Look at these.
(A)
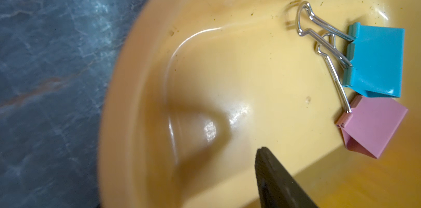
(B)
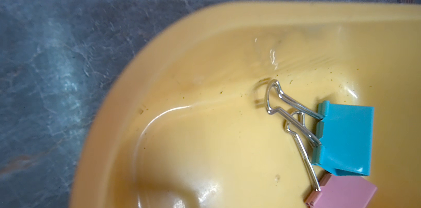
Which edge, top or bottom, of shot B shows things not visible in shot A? top
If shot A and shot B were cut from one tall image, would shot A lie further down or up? down
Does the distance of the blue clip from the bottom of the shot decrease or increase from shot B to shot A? increase
